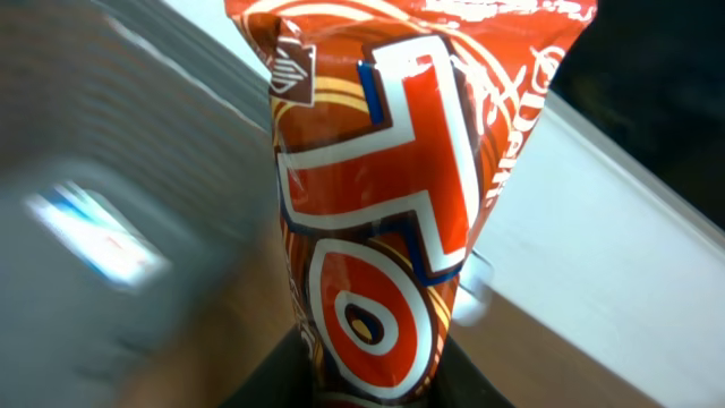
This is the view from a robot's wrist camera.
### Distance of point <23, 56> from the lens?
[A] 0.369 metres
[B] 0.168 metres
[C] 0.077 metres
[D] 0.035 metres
A

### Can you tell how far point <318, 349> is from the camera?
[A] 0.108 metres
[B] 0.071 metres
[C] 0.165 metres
B

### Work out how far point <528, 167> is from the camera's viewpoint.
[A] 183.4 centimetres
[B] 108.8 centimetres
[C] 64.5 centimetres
C

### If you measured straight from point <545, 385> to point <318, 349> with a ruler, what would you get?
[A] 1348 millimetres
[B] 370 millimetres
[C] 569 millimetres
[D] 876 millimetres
D

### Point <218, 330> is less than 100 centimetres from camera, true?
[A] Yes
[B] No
A

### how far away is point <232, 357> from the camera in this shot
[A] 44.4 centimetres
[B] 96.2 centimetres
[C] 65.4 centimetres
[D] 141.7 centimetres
A

